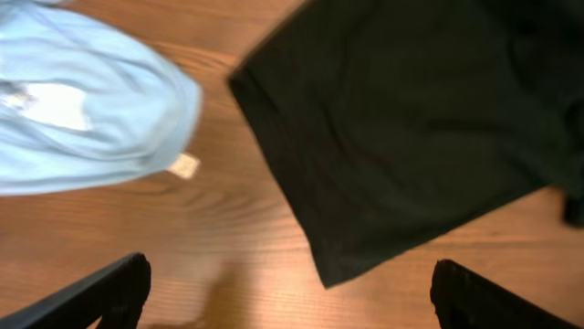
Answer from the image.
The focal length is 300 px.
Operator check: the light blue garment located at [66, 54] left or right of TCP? left
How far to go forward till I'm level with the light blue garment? around 10.2 inches
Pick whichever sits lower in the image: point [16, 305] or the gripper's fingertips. point [16, 305]
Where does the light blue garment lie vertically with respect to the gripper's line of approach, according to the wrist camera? up by 1.6 inches
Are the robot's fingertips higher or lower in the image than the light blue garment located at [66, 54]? lower
